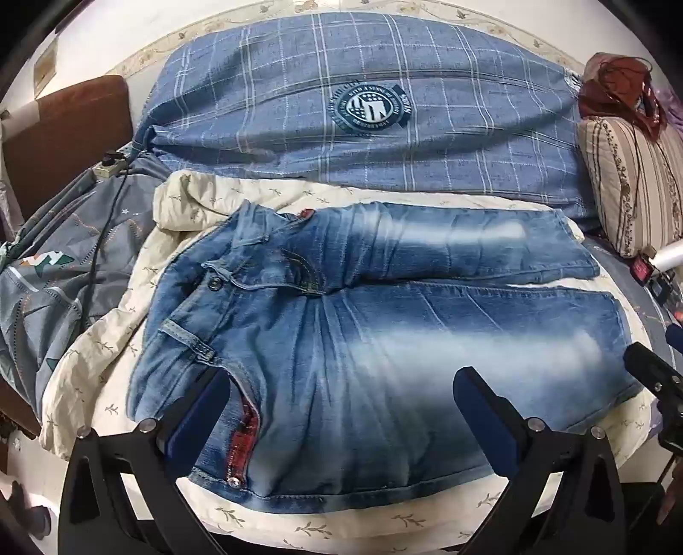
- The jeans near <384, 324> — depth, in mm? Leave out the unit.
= 238
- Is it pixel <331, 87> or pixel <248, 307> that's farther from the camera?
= pixel <331, 87>
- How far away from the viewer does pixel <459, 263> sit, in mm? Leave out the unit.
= 258
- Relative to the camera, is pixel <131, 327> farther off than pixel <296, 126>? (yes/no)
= No.
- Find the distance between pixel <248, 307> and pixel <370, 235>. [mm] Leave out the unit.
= 138
